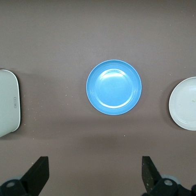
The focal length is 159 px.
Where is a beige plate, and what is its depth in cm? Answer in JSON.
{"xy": [195, 103], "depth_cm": 59.0}
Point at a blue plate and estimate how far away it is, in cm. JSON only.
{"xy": [114, 87], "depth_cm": 58.5}
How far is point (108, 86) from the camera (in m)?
0.585
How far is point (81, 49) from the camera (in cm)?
58.0
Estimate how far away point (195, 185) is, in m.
0.098
